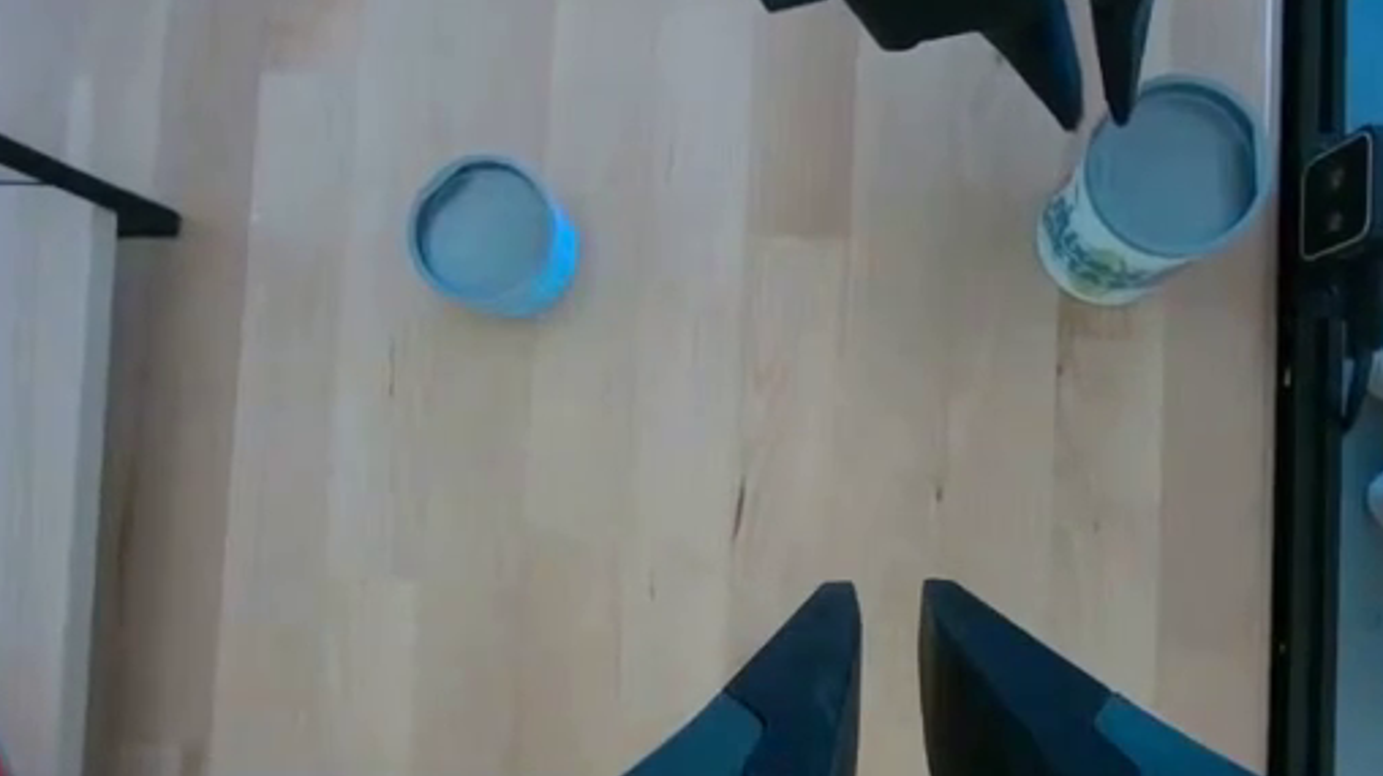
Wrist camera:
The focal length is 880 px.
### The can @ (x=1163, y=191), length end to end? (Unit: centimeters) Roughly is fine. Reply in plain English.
The overall length of the can @ (x=1163, y=191) works out to 10 cm.

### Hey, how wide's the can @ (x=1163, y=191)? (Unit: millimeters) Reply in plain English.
The physical width of the can @ (x=1163, y=191) comes out to 61 mm.

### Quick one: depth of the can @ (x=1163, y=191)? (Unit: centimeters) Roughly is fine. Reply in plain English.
The distance between the lens and the can @ (x=1163, y=191) is 32 cm.

